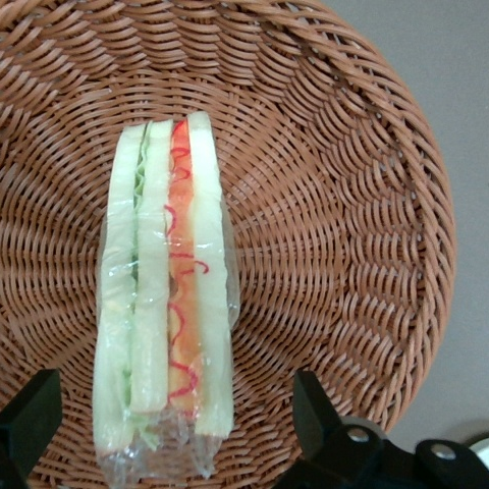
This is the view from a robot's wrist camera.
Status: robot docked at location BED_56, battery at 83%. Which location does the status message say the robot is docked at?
The robot is docked at location BED_56.
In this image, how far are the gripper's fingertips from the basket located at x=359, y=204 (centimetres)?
13.4
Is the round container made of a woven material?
Yes, it's woven.
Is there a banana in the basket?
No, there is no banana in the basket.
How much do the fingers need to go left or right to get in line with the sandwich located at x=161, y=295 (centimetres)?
left by 0.5
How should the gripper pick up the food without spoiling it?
Grip it gently across its narrow sides, using light force so the soft bread isn't squashed.
